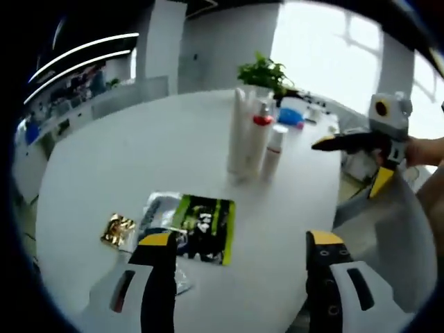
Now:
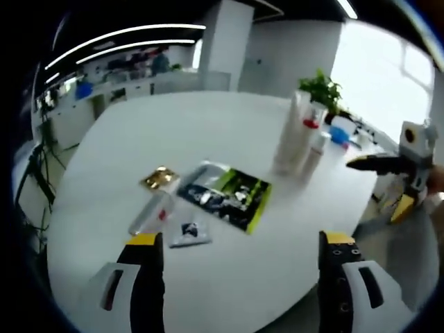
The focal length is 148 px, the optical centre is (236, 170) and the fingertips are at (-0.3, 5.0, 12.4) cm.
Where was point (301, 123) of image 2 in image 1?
[250, 121]
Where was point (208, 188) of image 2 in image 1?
[167, 227]
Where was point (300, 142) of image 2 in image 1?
[254, 143]
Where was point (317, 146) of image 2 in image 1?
[274, 145]
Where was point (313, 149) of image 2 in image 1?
[270, 149]
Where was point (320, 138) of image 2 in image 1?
[276, 134]
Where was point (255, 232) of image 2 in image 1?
[232, 261]
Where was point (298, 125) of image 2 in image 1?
[248, 124]
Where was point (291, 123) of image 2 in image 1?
[239, 126]
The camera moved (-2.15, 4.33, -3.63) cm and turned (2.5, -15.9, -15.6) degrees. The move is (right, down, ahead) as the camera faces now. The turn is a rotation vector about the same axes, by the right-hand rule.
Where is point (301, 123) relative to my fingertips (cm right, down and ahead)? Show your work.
In image 1: (250, 121)
Lens distortion: too large to triangulate
Depth ~ 27.2 cm
Right of the camera ~ 13.4 cm
Down from the camera ~ -9.8 cm
From the fingertips = (right, down, depth) - fingertips = (13.4, -9.8, 27.2) - (-0.3, 5.0, 12.4) = (13.7, -14.8, 14.8) cm
Between the fingers? no
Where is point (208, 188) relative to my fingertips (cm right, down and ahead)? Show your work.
In image 1: (167, 227)
Lens distortion: too large to triangulate
Depth ~ 26.1 cm
Right of the camera = (x - centre x) * depth / focal length = (208 - 236) * 26.1 / 148 = -4.9 cm
Down from the camera = (y - centre y) * depth / focal length = (188 - 170) * 26.1 / 148 = 3.2 cm
From the fingertips = (right, down, depth) - fingertips = (-4.9, 3.2, 26.1) - (-0.3, 5.0, 12.4) = (-4.6, -1.8, 13.7) cm
Between the fingers? no
